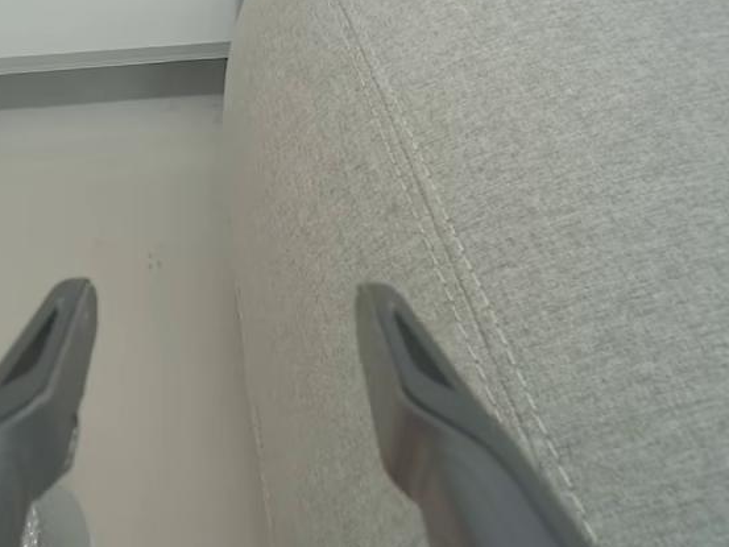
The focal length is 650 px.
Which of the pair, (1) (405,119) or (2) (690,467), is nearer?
(2) (690,467)

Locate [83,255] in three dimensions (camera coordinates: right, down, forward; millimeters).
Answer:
(-261, -16, 569)

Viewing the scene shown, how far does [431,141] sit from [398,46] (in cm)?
5.5

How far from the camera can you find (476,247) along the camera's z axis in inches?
8.03

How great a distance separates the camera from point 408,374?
0.298ft

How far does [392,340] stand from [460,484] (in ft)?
0.080

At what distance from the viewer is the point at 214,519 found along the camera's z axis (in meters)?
0.447

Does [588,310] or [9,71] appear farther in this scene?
[9,71]

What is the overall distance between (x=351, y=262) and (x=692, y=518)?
116 mm

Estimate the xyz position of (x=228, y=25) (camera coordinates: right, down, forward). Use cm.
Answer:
(-14.5, -27.2, 68.7)

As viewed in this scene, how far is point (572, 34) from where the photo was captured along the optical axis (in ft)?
0.819

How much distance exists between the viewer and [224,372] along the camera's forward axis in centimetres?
51.9

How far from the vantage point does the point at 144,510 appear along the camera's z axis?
44.0 centimetres

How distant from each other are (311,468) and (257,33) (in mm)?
233

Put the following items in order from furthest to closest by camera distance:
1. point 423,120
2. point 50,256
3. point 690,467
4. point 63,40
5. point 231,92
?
point 63,40 → point 50,256 → point 231,92 → point 423,120 → point 690,467

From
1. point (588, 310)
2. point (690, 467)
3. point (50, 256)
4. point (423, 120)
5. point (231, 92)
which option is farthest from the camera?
point (50, 256)

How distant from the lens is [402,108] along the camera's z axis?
0.244 m

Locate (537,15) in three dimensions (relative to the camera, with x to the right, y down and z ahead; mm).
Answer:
(63, -96, 258)

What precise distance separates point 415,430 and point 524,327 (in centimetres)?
10.6

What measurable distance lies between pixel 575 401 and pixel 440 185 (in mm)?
79

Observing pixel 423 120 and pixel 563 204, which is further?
pixel 423 120

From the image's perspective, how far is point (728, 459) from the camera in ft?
0.526

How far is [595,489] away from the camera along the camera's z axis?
0.163 m
